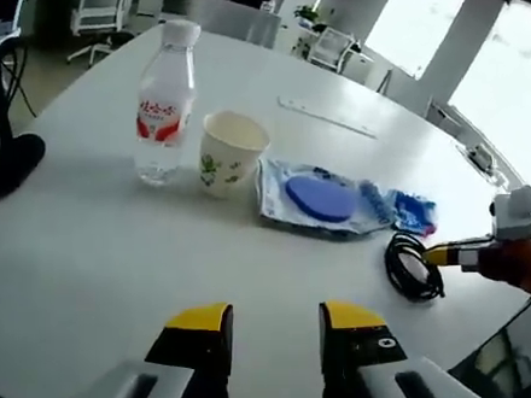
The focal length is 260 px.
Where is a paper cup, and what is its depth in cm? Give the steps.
Position in the image: (225, 129)
Endpoints: (200, 154), (260, 154)
Size in pixels = 260 − 200 = 60 px
Actual size ≈ 6.2 cm
Depth = focal length × actual size / size in pixels = 260 × 6.2 / 60 = 26.9 cm
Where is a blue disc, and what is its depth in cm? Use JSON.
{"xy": [324, 200], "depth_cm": 33.9}
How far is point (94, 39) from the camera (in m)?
1.756
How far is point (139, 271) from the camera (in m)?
0.191
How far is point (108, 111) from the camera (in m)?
0.317
